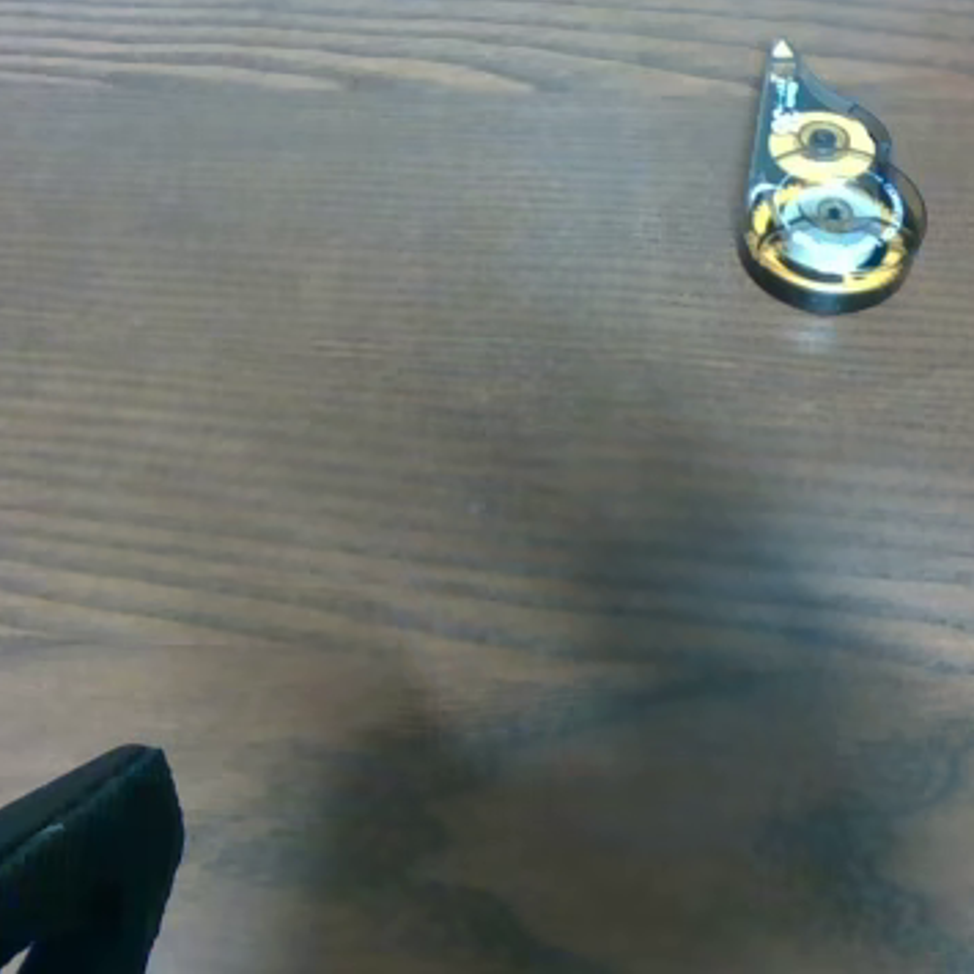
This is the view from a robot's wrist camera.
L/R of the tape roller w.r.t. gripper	Right.
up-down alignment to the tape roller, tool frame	31 millimetres up.
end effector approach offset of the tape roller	163 millimetres.
